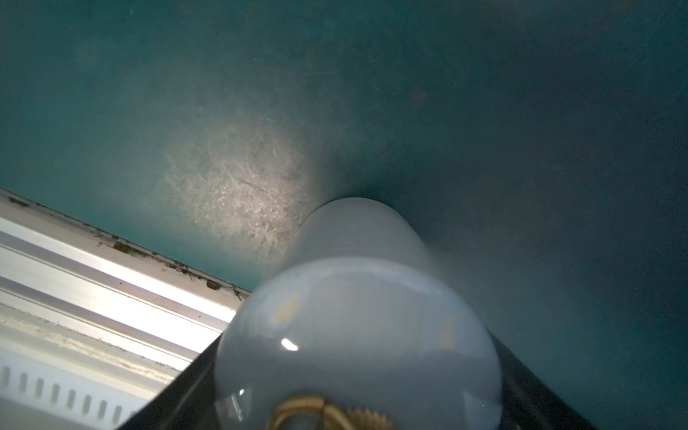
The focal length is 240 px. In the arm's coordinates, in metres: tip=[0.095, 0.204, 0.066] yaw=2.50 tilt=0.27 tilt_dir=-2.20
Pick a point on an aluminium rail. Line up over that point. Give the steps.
Aluminium rail: at (92, 275)
Where the gripper would land: (345, 270)
Gap right in the image ≈ -0.159 m
Gap up in the image ≈ -0.003 m
Image right, in the arm's axes = (cos(yaw), sin(yaw)) = (cos(2.50), sin(2.50)) = (-0.801, 0.598)
Image up, in the arm's axes = (-sin(yaw), cos(yaw)) = (-0.598, -0.801)
Move = gap right * image right + gap up * image up = -0.159 * (-0.801, 0.598) + (-0.003) * (-0.598, -0.801) = (0.129, -0.093) m
Goal = tip + move = (0.095, 0.204) + (0.129, -0.093) = (0.224, 0.111) m
Distance to move = sqrt(0.129^2 + (-0.093)^2) = 0.159 m
Lined up to begin with (within 0.02 m)? 0.159 >= 0.02, so no
